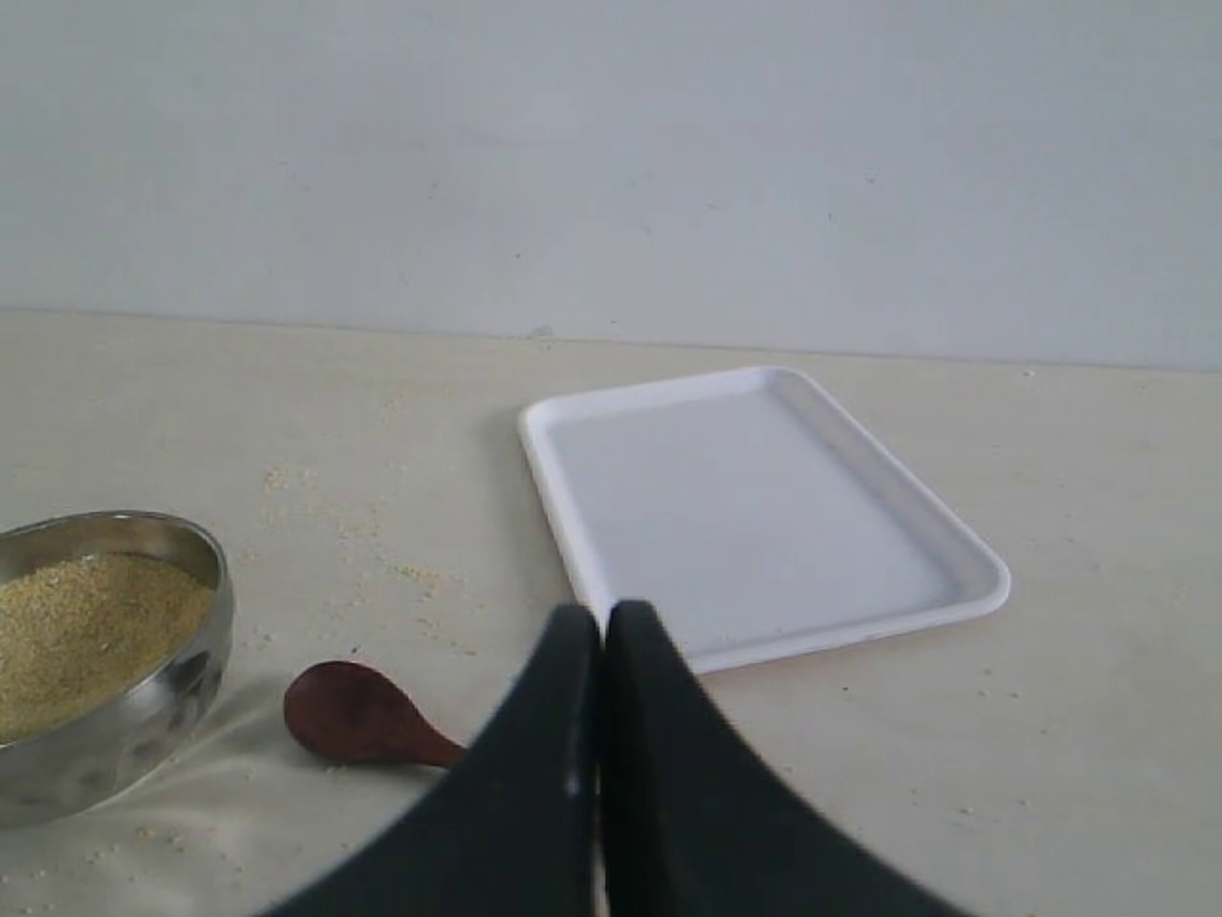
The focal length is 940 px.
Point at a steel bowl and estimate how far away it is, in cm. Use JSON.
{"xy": [58, 772], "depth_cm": 30.8}
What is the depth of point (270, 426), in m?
0.613
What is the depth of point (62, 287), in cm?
79.7
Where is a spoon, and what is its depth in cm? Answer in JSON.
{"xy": [350, 715], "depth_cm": 37.4}
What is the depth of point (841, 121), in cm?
59.8
